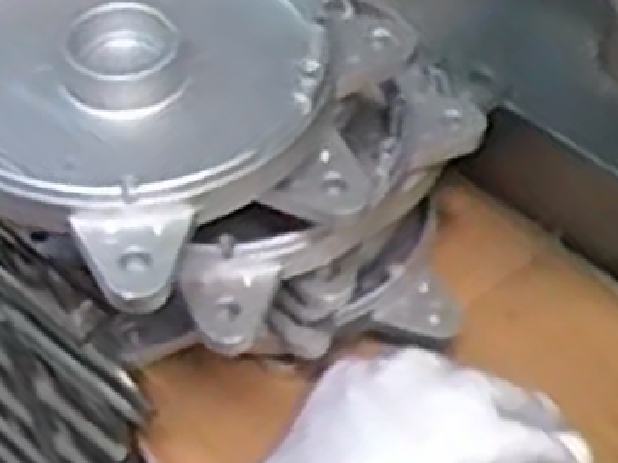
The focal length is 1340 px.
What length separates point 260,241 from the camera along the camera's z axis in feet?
1.512

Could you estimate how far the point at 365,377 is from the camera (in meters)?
0.521

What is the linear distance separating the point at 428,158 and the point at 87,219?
16.1cm

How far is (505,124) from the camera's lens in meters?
0.602

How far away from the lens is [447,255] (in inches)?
24.03

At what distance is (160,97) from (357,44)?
6.8cm

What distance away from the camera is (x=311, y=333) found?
52.9cm

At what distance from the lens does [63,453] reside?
62.4cm

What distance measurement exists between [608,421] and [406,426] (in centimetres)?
11.5

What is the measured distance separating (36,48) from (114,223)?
0.302ft

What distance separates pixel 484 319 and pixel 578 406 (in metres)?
0.056

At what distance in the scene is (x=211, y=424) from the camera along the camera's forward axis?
1.817 feet

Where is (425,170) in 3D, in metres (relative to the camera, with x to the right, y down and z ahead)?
(0.045, -0.024, 0.519)

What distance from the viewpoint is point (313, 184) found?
441 millimetres

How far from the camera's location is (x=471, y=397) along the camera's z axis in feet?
1.664

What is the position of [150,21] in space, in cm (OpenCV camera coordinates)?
(-5.4, -7.2, 45.2)

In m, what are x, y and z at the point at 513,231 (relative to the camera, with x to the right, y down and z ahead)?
(0.095, 0.000, 0.629)
